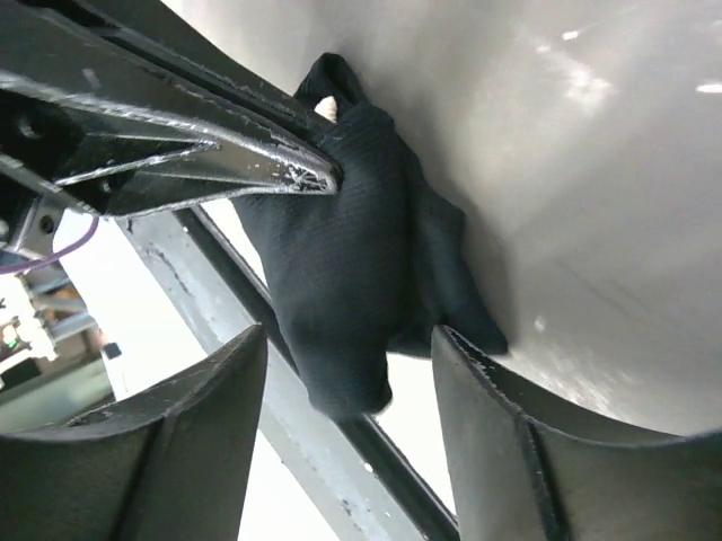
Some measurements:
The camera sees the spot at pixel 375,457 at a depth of 10.1 inches.
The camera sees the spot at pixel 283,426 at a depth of 12.6 inches.
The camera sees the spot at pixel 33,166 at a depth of 4.5 inches.
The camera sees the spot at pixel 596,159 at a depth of 4.1 inches.
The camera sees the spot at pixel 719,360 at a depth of 4.0 inches.
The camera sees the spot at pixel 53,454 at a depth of 1.7 inches.
